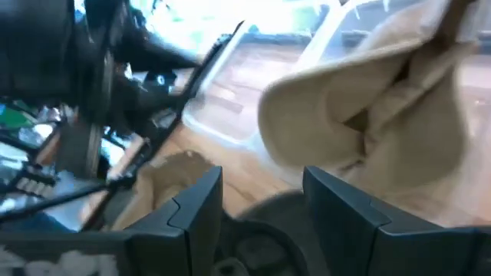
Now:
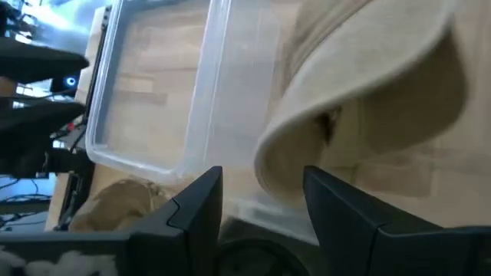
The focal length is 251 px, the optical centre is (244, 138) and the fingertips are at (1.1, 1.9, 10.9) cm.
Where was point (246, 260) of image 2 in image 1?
[260, 244]
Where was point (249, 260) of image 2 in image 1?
[262, 245]
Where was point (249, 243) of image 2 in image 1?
[268, 230]
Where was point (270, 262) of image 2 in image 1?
[279, 251]
